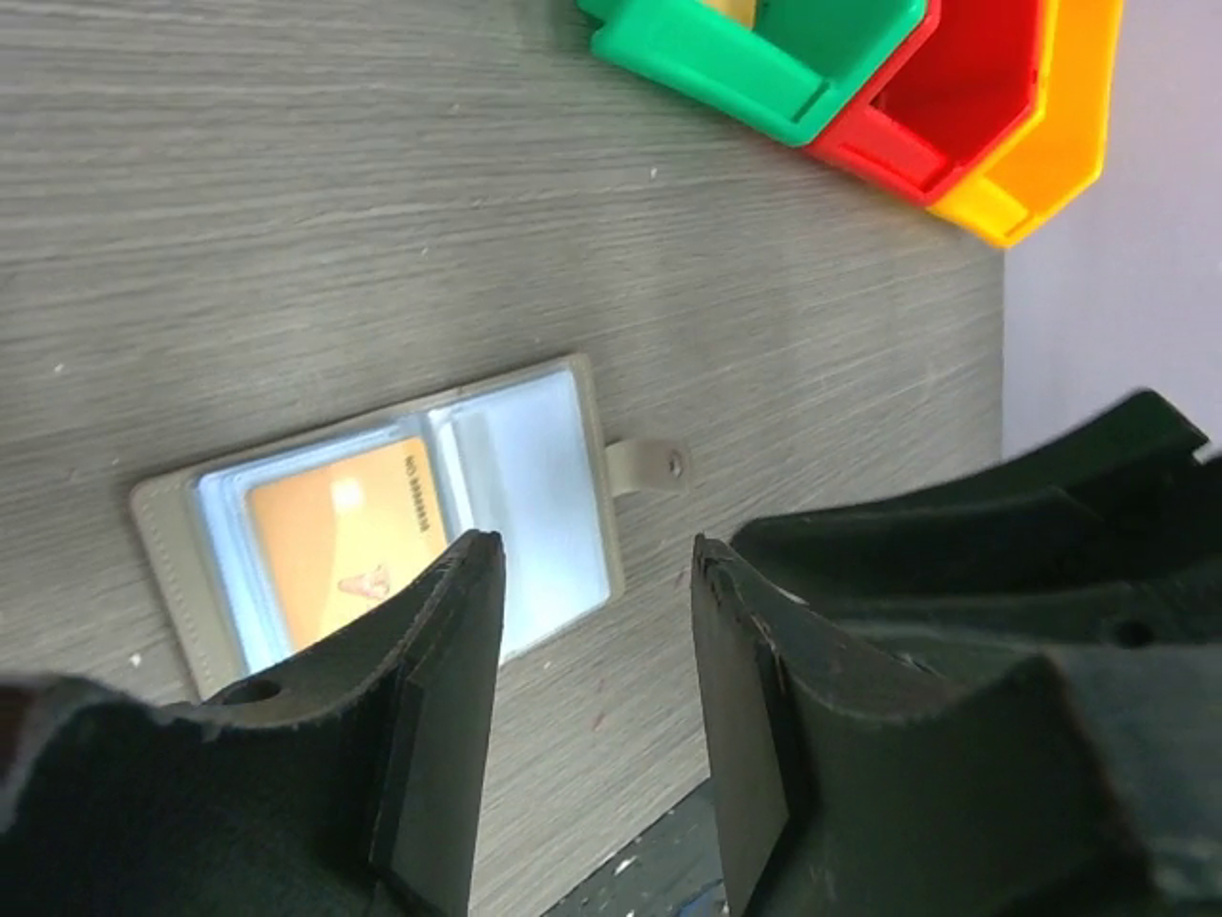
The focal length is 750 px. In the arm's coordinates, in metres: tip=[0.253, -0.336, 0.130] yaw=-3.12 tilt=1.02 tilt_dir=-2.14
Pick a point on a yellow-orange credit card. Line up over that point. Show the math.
Yellow-orange credit card: pixel (350, 530)
Where the gripper would land: (365, 499)
Error right in the image ~ -0.005 m
Error up in the image ~ -0.009 m
Image right, in the arm's axes = (cos(yaw), sin(yaw)) = (cos(-3.12), sin(-3.12)) = (-1.000, -0.022)
Image up, in the arm's axes = (-sin(yaw), cos(yaw)) = (0.022, -1.000)
Move = error right * image right + error up * image up = -0.005 * (-1.000, -0.022) + (-0.009) * (0.022, -1.000) = (0.005, 0.009) m
Goal = tip + move = (0.253, -0.336) + (0.005, 0.009) = (0.258, -0.327) m
Distance to move = sqrt(0.005**2 + 0.009**2) = 0.010 m
Lined up to begin with (within 0.02 m)? 0.010 < 0.02, so yes
